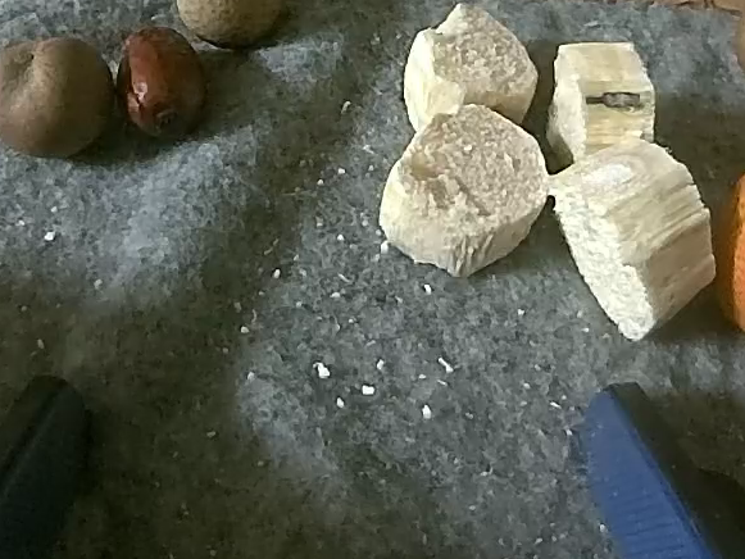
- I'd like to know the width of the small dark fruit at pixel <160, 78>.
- 1.6cm
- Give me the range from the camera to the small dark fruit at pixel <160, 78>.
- 14.0cm
